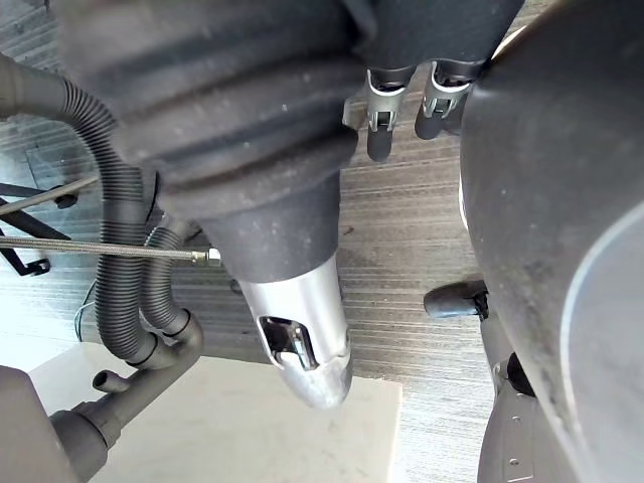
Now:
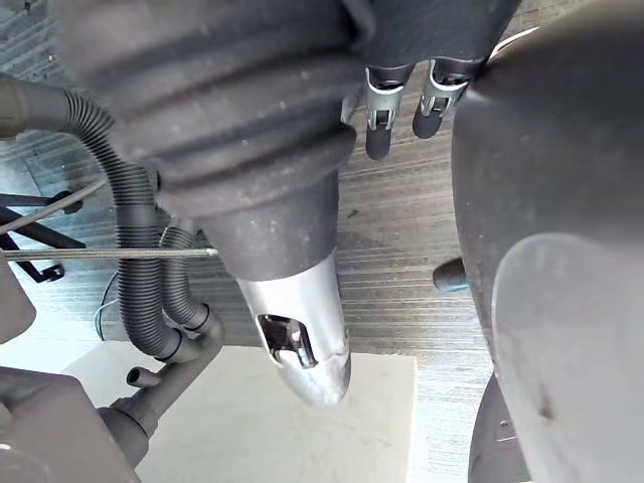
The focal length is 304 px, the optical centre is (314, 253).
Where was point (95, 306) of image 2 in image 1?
[77, 305]
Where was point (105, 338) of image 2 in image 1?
[83, 339]
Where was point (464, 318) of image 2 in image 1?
[453, 346]
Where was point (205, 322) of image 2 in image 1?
[184, 329]
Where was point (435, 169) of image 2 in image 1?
[433, 194]
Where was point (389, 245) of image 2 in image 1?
[383, 265]
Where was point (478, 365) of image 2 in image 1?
[464, 397]
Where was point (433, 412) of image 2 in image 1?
[415, 443]
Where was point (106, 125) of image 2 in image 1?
[103, 117]
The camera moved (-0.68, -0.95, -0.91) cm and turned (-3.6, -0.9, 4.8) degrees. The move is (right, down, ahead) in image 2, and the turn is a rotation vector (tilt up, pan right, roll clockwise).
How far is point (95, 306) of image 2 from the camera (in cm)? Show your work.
In image 1: (77, 305)
Lens distortion: small
Corrected for the turn = (77, 305) rotated by (3.6, 0.9, -4.8) degrees = (91, 304)
Parallax in x = 91 − 95 = -4 px, too small to triangulate
Depth ≈ 97.2 cm
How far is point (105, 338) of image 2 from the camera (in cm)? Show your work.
In image 1: (83, 339)
Lens distortion: small
Corrected for the turn = (83, 339) rotated by (3.6, 0.9, -4.8) degrees = (101, 336)
Parallax in x = 101 − 105 = -4 px, too small to triangulate
Depth ≈ 100.4 cm
